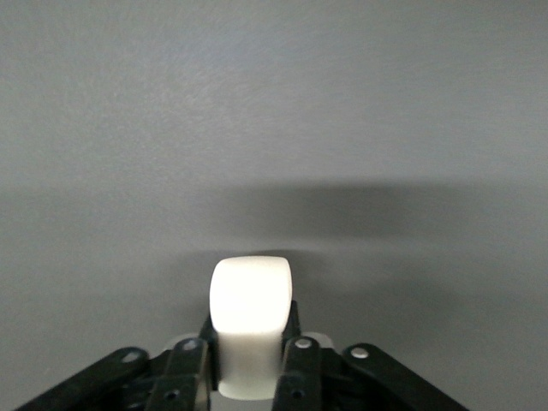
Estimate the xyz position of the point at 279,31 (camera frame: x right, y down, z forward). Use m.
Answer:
(0.001, -0.088, 0.164)

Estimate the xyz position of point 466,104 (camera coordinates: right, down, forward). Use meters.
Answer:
(0.095, -0.052, 0.165)

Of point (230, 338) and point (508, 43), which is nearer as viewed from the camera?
point (230, 338)

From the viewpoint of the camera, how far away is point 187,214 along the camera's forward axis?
18.2 cm

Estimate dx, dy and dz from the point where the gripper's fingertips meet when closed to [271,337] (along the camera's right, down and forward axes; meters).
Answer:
(0.008, -0.013, -0.037)

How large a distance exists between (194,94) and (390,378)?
15.2cm

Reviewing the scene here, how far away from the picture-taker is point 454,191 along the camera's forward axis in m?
0.173

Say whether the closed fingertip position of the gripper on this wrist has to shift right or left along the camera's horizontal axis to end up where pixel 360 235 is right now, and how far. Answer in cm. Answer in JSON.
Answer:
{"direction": "right", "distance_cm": 5.6}

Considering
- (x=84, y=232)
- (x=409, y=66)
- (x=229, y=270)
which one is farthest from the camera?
(x=84, y=232)

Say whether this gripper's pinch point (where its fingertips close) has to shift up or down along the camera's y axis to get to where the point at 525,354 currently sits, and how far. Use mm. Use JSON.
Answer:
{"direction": "down", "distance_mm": 20}

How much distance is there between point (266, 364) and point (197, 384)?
0.042 meters

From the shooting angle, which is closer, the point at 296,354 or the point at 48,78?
the point at 296,354

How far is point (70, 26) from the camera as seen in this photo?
0.167m

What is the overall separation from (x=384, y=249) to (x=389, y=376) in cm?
9.0

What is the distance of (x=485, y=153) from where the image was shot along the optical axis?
6.66 inches

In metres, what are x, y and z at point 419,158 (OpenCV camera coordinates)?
(0.074, -0.026, 0.171)

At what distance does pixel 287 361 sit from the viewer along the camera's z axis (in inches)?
4.25

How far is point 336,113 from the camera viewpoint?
6.66 inches

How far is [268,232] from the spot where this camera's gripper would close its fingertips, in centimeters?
5.3

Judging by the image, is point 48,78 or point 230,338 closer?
point 230,338

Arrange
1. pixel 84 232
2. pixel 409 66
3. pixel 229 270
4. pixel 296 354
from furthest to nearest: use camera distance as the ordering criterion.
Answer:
pixel 84 232 → pixel 409 66 → pixel 229 270 → pixel 296 354

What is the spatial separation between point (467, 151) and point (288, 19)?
11.3 cm

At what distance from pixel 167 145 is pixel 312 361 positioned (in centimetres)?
12.9

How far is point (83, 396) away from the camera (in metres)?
0.093

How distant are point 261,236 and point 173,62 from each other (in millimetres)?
101

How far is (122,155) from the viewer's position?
17.8 cm

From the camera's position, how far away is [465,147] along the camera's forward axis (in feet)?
0.555
